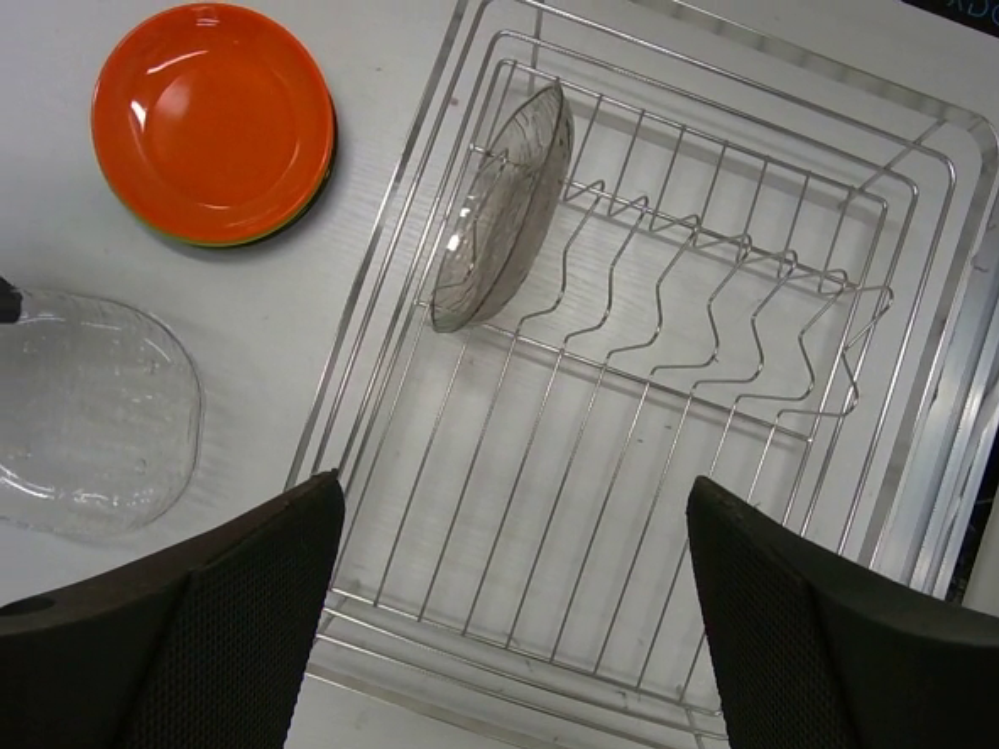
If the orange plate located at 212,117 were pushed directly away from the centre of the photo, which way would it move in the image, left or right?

Left

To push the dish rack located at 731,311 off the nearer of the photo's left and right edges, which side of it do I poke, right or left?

Left

